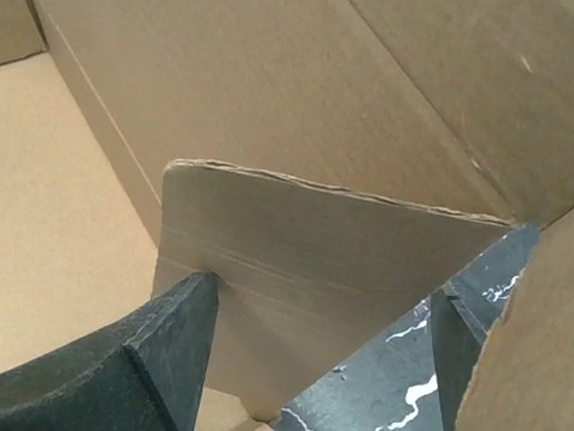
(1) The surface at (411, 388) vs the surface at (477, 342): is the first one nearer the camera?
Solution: nope
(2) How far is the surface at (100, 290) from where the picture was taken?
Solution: approximately 32.9 cm
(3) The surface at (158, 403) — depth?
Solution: approximately 10.6 cm
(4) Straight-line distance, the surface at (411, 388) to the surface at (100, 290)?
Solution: approximately 17.0 cm
